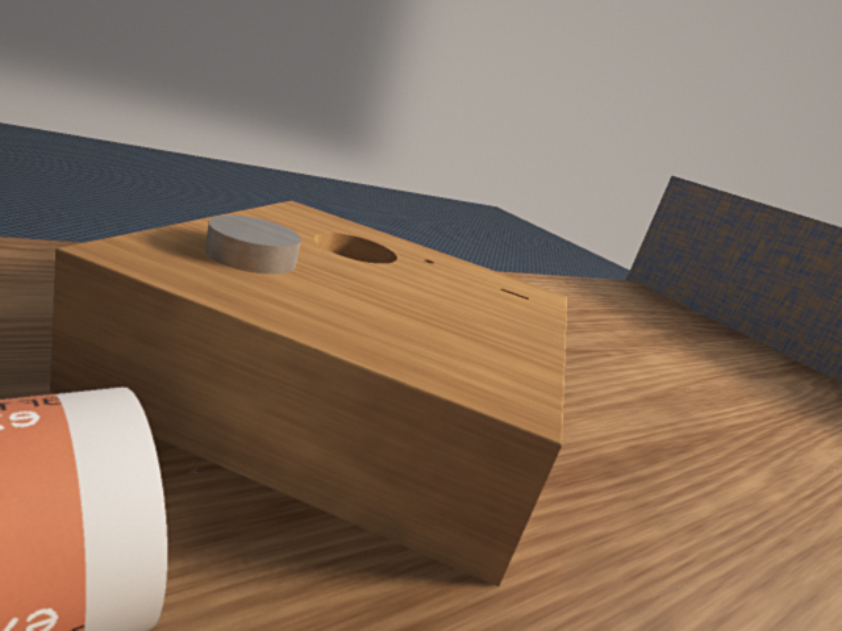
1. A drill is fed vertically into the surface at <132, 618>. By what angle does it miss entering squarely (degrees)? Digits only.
81
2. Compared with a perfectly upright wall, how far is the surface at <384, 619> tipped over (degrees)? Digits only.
90
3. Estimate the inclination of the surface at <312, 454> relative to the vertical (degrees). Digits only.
0
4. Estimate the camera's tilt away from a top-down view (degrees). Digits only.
69
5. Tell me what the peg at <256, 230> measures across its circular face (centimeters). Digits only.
3.8
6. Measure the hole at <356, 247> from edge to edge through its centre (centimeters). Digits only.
4.6
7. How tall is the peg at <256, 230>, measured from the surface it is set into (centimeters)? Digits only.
1.2
